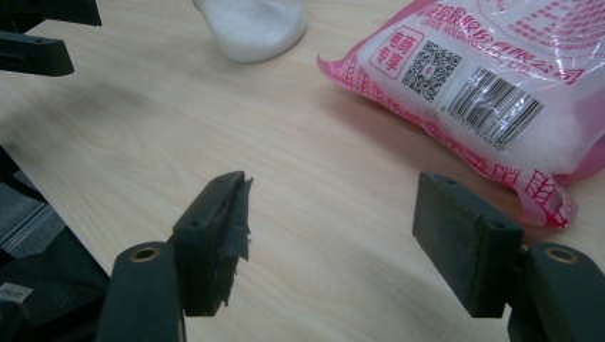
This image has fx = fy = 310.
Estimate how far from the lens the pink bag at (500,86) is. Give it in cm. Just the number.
11.5

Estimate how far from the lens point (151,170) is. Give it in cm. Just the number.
21.4

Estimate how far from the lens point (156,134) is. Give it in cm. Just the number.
23.6

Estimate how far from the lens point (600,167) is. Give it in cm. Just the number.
12.4

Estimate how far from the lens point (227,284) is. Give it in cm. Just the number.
8.0

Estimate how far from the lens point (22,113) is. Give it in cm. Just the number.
32.2

